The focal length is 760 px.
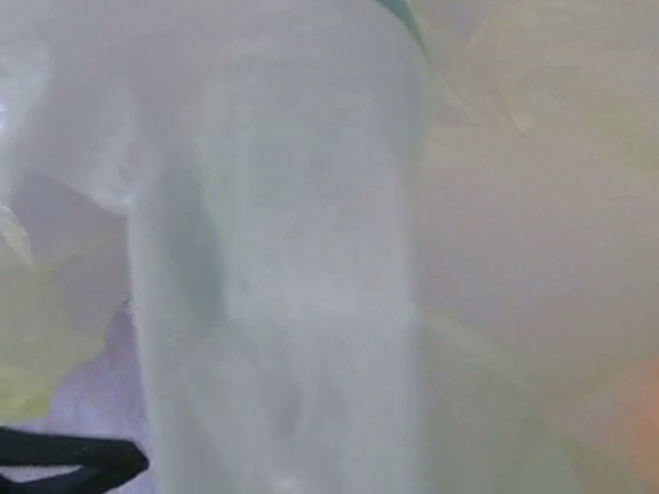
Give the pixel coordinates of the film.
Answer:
(292, 185)

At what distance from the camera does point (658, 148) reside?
217 millimetres

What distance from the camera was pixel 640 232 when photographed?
0.219 meters

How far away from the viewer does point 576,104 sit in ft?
0.780

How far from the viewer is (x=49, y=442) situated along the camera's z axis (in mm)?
255
